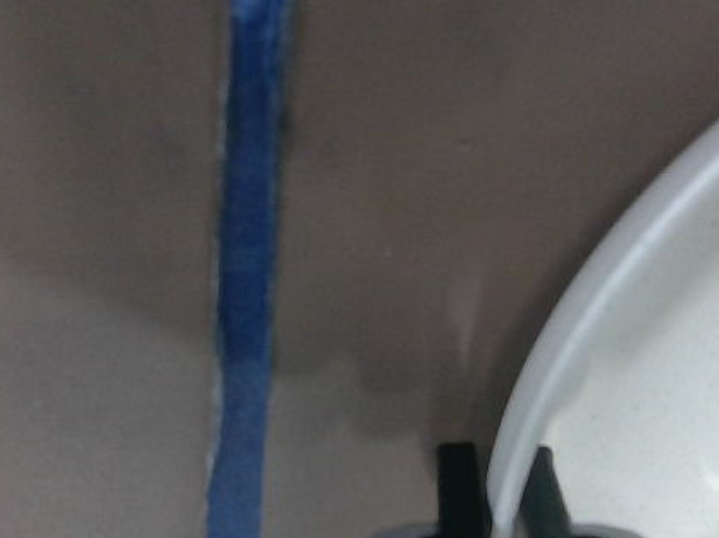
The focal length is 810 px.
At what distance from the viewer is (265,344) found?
0.453 ft

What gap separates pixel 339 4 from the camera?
0.365ft

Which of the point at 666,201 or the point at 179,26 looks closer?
the point at 179,26

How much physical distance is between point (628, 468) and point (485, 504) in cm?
3.9

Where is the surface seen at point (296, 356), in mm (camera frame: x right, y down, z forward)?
(-11, 15, 142)

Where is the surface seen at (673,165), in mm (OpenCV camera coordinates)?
(54, -18, 134)

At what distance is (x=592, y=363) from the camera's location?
14.2 centimetres

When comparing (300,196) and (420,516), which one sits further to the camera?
(420,516)

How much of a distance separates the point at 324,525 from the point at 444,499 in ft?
0.15

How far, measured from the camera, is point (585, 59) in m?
0.12

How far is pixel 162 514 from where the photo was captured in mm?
155

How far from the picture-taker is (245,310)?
0.13 m

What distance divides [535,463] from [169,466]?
0.07m

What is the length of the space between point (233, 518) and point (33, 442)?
0.04m

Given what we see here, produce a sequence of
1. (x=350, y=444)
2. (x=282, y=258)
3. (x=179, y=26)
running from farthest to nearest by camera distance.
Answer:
1. (x=350, y=444)
2. (x=282, y=258)
3. (x=179, y=26)

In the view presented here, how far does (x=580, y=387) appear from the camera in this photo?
14.4 cm

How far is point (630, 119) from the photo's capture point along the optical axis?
0.13 meters

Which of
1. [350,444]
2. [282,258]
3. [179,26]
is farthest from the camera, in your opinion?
[350,444]

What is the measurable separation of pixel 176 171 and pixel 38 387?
4.4cm

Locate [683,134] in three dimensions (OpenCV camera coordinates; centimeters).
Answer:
(5.6, -2.3, 13.6)

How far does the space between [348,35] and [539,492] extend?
0.08 m

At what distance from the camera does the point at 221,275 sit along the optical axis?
0.13m
